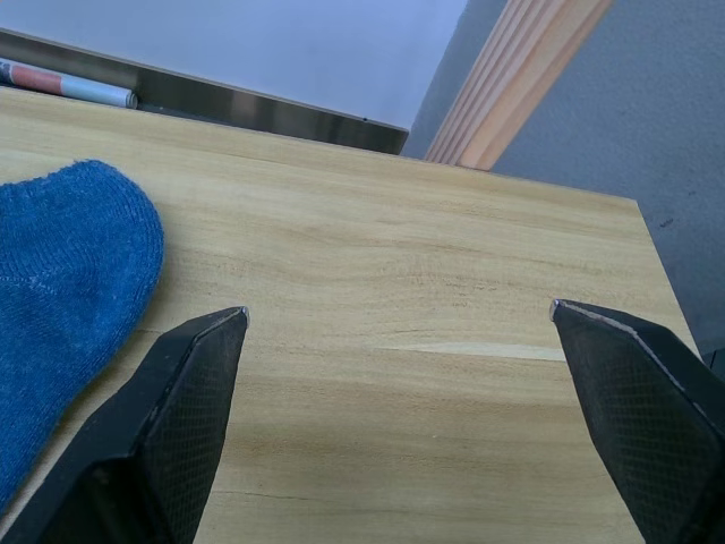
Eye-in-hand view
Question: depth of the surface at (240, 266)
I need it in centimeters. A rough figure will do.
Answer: roughly 18 cm

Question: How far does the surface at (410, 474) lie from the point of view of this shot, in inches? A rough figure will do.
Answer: roughly 6 in

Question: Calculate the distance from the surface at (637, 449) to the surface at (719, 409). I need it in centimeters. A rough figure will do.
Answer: roughly 2 cm

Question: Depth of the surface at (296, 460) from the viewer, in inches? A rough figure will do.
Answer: roughly 6 in

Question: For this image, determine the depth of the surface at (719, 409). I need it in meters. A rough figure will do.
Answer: roughly 0.06 m

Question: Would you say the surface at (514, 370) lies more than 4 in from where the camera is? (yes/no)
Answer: yes

